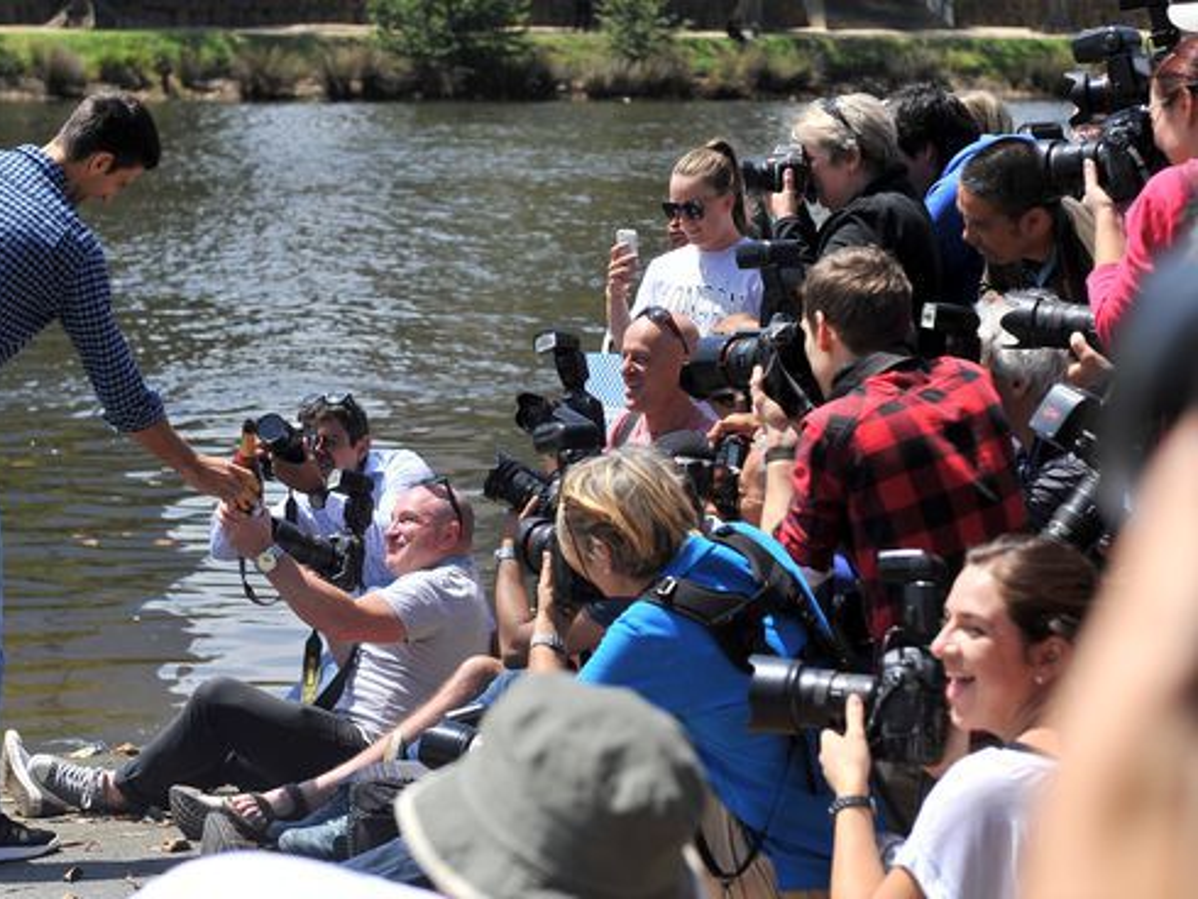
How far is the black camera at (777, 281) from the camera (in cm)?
630.9
